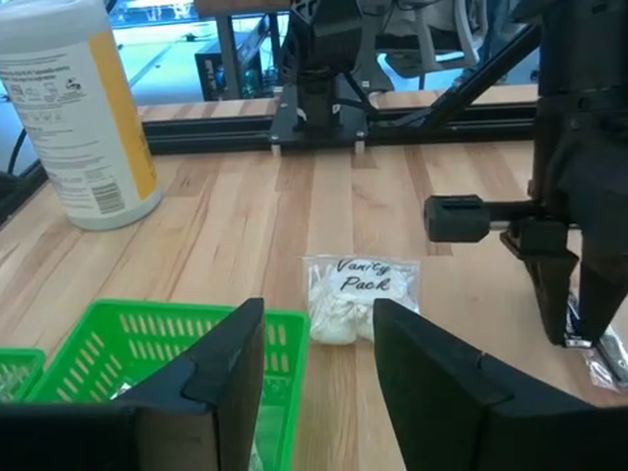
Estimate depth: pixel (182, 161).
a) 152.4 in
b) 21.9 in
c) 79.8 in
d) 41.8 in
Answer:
b) 21.9 in
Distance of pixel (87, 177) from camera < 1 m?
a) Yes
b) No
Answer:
a) Yes
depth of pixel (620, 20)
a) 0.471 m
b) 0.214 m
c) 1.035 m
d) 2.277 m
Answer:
b) 0.214 m
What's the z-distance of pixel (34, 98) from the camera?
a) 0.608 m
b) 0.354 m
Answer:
b) 0.354 m
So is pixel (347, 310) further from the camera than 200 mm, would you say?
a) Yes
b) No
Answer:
a) Yes
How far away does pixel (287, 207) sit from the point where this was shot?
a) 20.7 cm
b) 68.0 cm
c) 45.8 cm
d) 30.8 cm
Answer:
c) 45.8 cm
